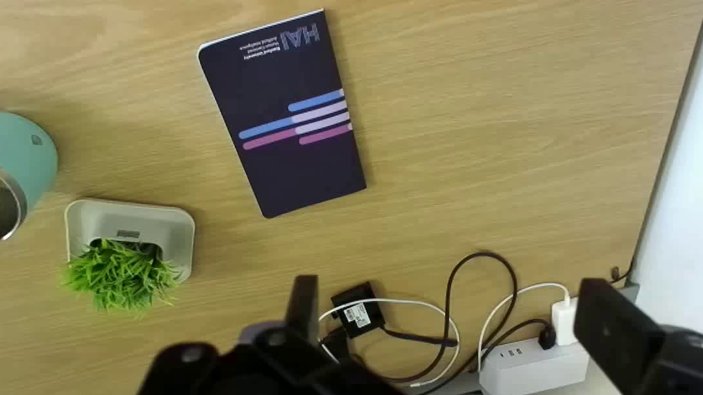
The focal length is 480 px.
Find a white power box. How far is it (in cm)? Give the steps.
Location: (524, 370)
Opposite edges: (527, 339), (539, 391)
Apparent size = √((539 − 527)² + (391 − 339)²) = 53 px
Physical size ≈ 9.7 cm
Depth = focal length × physical size / apparent size = 480 × 9.7 / 53 = 87.8 cm
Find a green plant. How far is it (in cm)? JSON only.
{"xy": [120, 271], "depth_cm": 50.7}
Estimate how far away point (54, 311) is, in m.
0.624
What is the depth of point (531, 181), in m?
0.651
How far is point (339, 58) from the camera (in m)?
0.511
